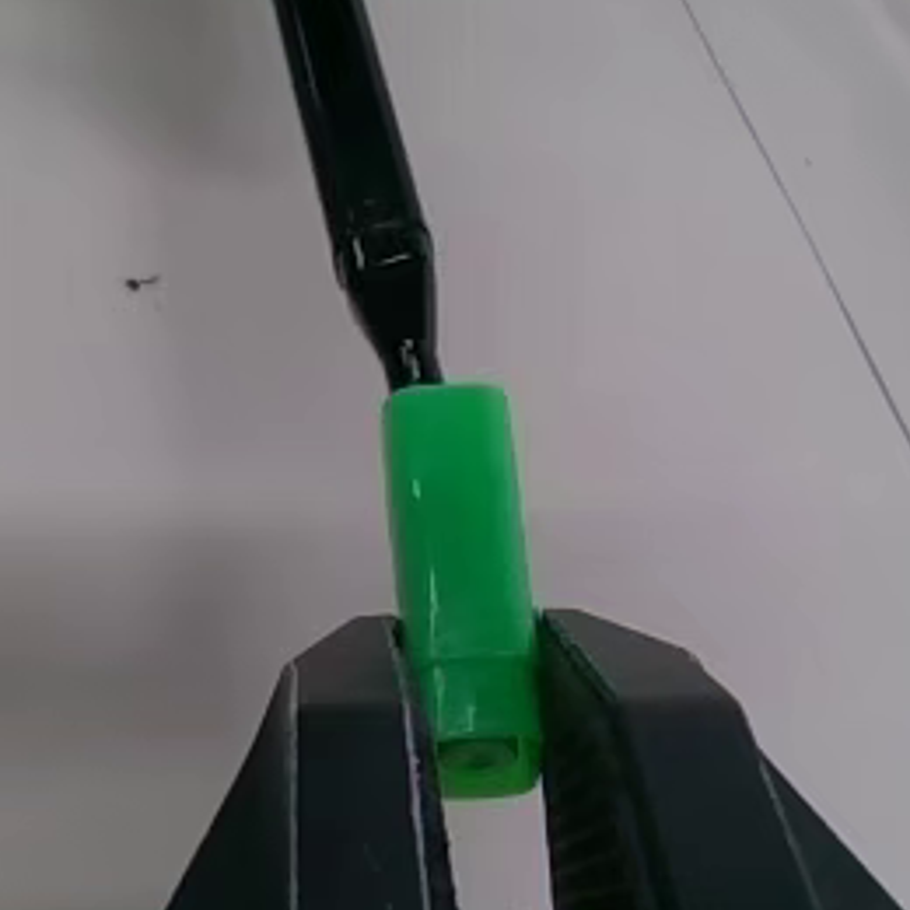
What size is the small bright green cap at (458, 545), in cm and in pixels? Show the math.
Real span ≈ 3.2 cm
Endpoints: (436, 382), (492, 795)
Span in pixels = √((492 − 436)² + (795 − 382)²) = 417 px
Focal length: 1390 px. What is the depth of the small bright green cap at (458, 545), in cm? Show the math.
Depth = focal length × real span / span in pixels = 1390 × 3.2 / 417 = 10.7 cm
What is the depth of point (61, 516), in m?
0.195
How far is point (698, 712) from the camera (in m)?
0.076
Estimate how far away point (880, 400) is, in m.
0.326
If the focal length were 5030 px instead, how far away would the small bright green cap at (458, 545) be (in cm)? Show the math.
Depth = focal length × real span / span in pixels = 5030 × 3.2 / 417 = 38.6 cm
